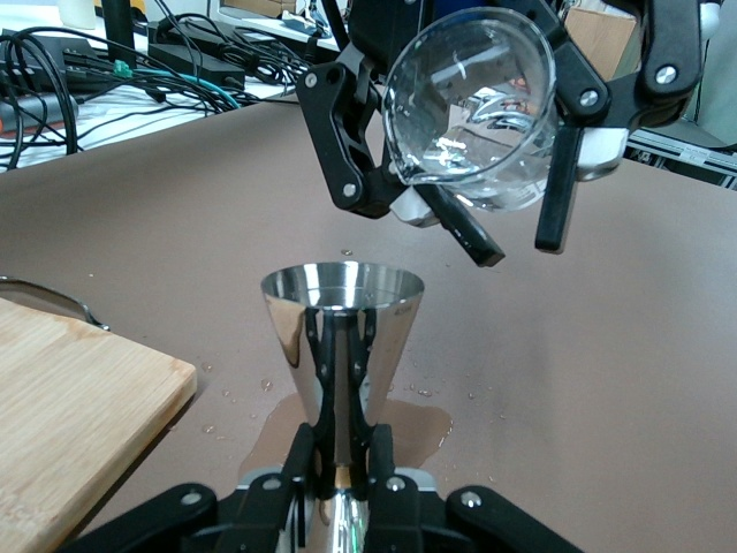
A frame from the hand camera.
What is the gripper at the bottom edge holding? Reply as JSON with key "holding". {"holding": "shiny metal jigger"}
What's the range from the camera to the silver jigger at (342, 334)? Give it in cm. 11.0 cm
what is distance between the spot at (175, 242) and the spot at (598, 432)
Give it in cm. 34.7 cm
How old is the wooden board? I can't tell the board's age from the photo.
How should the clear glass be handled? Grip gently; it could break or slip.
